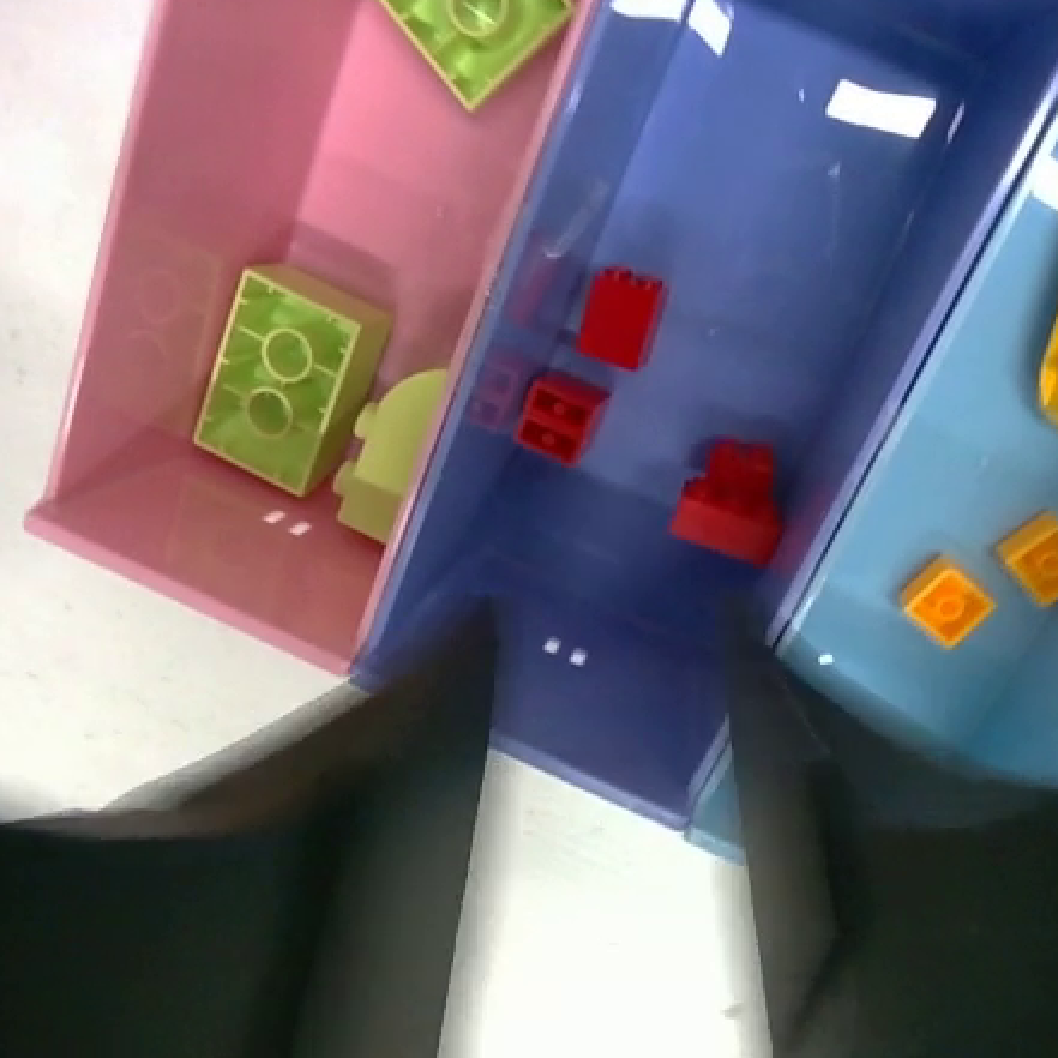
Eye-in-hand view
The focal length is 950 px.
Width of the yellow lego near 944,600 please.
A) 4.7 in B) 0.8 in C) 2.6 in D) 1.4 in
B
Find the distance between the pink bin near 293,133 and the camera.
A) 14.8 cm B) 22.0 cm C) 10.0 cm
B
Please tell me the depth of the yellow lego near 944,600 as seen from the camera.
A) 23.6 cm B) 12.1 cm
A
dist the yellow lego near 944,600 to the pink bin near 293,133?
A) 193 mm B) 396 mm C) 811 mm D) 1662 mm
A
